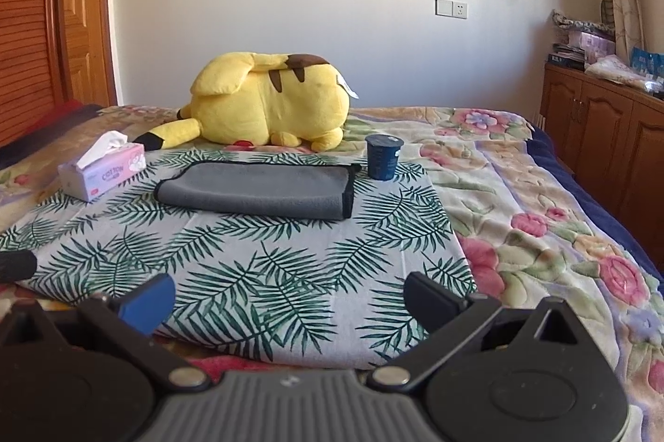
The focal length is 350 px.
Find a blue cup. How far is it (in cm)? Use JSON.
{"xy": [384, 148], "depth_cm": 55.3}
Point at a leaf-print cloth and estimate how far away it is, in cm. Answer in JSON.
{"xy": [290, 291], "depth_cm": 33.6}
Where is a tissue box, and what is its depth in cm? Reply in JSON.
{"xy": [87, 184], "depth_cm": 49.6}
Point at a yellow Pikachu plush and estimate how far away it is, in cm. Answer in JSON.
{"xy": [283, 99], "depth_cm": 75.9}
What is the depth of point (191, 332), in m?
0.284
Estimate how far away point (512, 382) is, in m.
0.047
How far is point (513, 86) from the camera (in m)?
1.491
